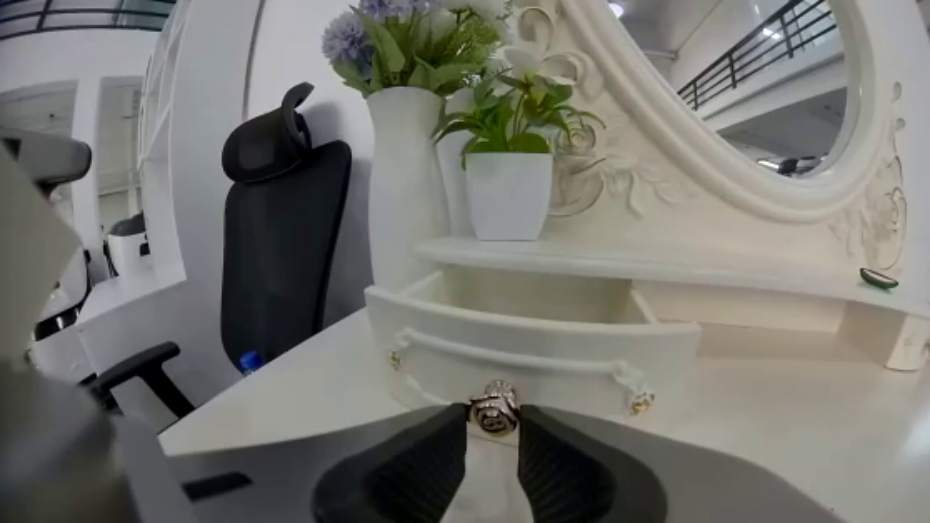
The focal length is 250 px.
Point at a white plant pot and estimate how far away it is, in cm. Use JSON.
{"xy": [509, 187], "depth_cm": 17.9}
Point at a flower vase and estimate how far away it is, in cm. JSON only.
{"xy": [405, 204], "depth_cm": 22.4}
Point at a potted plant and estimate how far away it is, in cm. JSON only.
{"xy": [520, 115], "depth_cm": 16.5}
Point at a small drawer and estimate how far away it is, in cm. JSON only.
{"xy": [580, 343], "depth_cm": 10.5}
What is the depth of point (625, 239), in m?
0.252
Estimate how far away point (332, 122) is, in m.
0.414
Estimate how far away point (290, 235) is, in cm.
38.1
